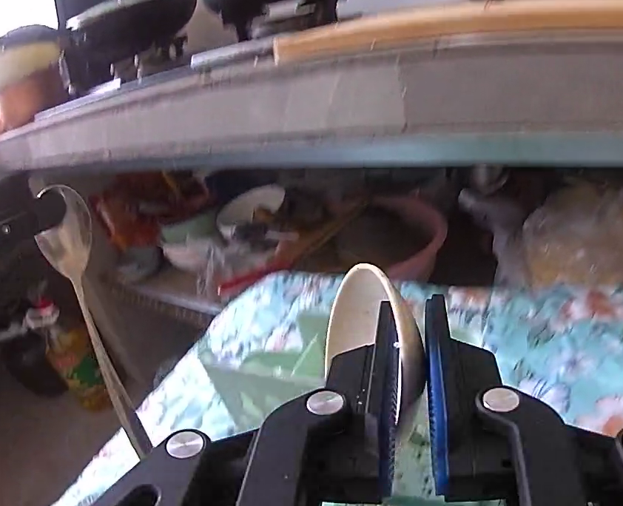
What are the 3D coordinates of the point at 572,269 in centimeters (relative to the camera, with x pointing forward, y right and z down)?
(46.4, 29.7, 2.5)

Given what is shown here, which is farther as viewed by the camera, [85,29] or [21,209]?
[85,29]

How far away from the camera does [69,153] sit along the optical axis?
686mm

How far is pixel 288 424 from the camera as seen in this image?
8.1 cm

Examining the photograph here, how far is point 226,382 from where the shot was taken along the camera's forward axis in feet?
0.981

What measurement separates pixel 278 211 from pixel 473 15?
601 mm

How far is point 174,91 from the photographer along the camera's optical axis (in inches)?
18.65

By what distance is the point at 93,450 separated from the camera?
107.4 cm

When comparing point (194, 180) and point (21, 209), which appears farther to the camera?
point (194, 180)

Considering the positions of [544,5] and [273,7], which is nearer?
[544,5]

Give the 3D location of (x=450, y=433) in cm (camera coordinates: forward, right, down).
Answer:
(7.8, 2.4, 3.4)

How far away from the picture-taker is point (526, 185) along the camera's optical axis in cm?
67.7

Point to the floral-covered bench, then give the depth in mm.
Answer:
(621,351), 339 mm

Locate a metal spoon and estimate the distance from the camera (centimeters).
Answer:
(69, 233), 22.9 centimeters

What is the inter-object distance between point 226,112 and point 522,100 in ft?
0.941

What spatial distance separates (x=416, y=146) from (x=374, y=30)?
109 millimetres

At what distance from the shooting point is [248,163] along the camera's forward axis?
20.55 inches

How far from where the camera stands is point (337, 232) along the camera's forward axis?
75.4cm

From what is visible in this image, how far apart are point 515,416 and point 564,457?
14mm
